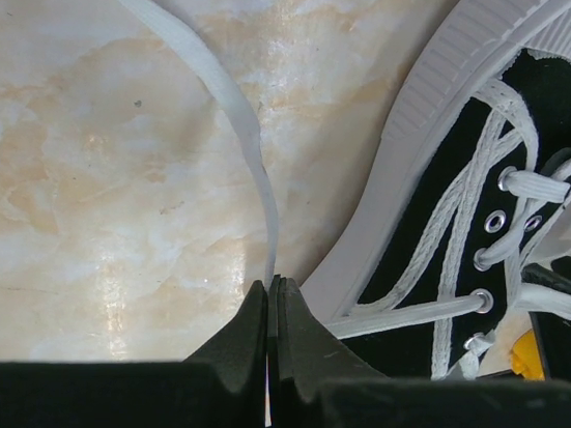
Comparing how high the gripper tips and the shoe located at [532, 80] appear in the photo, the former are lower.
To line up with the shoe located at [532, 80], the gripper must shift right.
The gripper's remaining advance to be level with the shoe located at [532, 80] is 4.6 centimetres.
